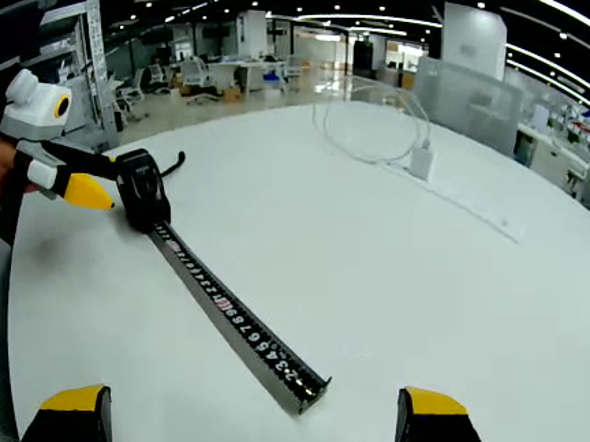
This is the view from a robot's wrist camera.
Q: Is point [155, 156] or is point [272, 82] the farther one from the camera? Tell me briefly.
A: It's point [272, 82].
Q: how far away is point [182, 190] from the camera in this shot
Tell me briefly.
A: It's 37.1 cm away.
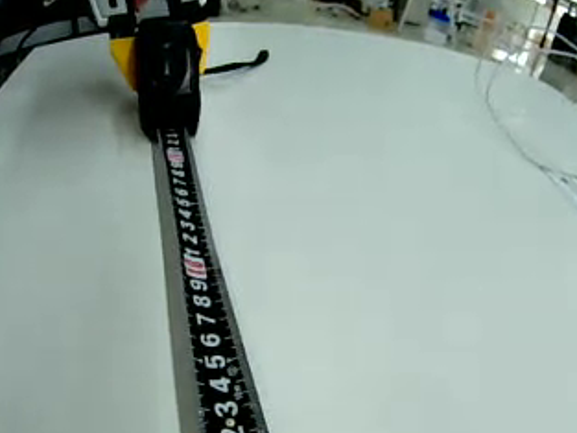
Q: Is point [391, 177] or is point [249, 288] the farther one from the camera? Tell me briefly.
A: It's point [391, 177].
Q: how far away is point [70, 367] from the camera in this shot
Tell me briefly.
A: It's 13.4 cm away.
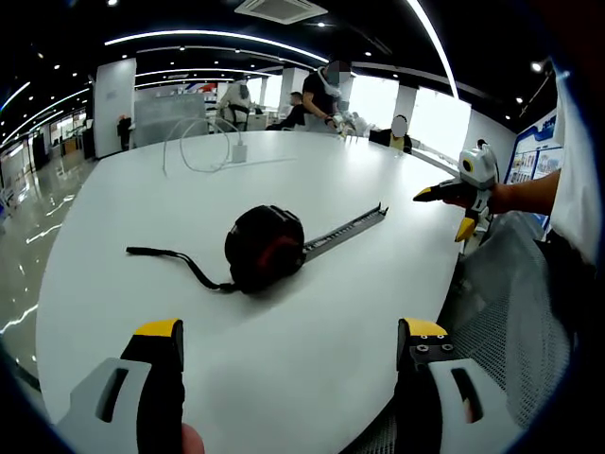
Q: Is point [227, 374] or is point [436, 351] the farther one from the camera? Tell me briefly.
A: It's point [227, 374].
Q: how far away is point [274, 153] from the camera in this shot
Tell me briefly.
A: It's 70.6 cm away.
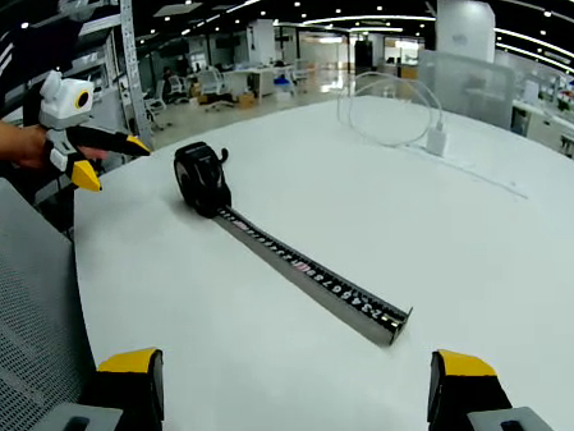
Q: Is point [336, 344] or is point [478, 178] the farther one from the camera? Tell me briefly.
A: It's point [478, 178].
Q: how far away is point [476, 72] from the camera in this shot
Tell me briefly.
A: It's 84.9 cm away.
